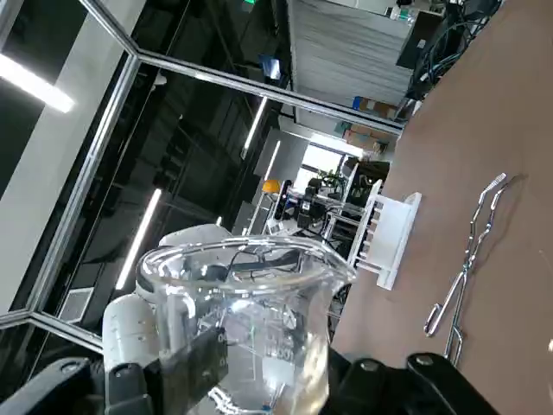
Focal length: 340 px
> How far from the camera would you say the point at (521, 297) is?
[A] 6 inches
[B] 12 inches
B
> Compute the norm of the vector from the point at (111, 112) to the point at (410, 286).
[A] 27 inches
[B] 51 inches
B
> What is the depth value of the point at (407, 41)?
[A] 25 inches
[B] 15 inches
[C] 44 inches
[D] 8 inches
C
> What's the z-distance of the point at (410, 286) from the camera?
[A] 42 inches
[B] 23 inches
B
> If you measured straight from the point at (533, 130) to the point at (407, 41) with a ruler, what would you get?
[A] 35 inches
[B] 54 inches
A
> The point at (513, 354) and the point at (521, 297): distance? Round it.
2 inches.
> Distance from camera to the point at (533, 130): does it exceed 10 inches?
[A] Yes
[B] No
A
